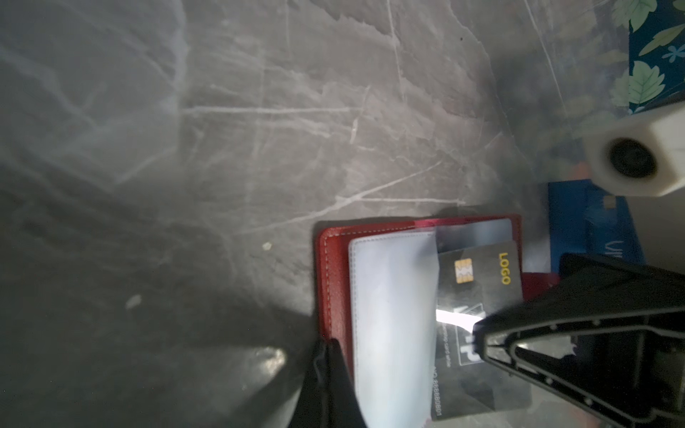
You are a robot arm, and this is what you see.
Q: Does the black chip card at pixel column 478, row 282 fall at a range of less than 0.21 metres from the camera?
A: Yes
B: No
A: A
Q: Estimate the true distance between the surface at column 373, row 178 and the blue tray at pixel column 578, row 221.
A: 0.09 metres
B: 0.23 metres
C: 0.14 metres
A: B
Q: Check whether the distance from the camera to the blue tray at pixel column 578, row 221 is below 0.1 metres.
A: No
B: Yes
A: A
